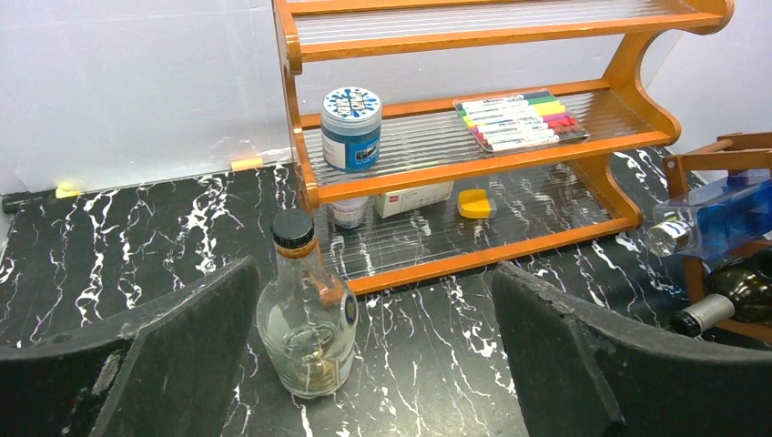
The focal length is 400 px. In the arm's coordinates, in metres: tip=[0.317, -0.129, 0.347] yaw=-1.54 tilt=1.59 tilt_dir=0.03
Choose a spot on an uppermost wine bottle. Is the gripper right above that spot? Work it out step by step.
Uppermost wine bottle: at (708, 220)
Spot straight below the gripper: below the picture
Gap right in the picture ≈ 0.368 m
Gap up in the picture ≈ 0.187 m
Picture right, in the arm's axes = (cos(yaw), sin(yaw)) = (cos(-1.54), sin(-1.54)) = (0.031, -1.000)
Picture up, in the arm's axes = (-sin(yaw), cos(yaw)) = (1.000, 0.031)
Move = gap right * picture right + gap up * picture up = 0.368 * (0.031, -1.000) + 0.187 * (1.000, 0.031) = (0.198, -0.362) m
Target = tip + move = (0.317, -0.129) + (0.198, -0.362) = (0.515, -0.491) m
Length of the move = sqrt(0.198^2 + (-0.362)^2) = 0.413 m
Lined up (within 0.02 m)? 0.413 >= 0.02, so no
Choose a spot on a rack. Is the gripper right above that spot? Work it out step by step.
Rack: at (319, 34)
Spot straight below the gripper: below the picture
Gap right in the picture ≈ -0.047 m
Gap up in the picture ≈ 0.282 m
Picture right, in the arm's axes = (cos(yaw), sin(yaw)) = (cos(-1.54), sin(-1.54)) = (0.031, -1.000)
Picture up, in the arm's axes = (-sin(yaw), cos(yaw)) = (1.000, 0.031)
Move = gap right * picture right + gap up * picture up = -0.047 * (0.031, -1.000) + 0.282 * (1.000, 0.031) = (0.281, 0.056) m
Target = tip + move = (0.317, -0.129) + (0.281, 0.056) = (0.598, -0.073) m
Length of the move = sqrt(0.281^2 + 0.056^2) = 0.287 m
Lined up (within 0.02 m)? 0.287 >= 0.02, so no
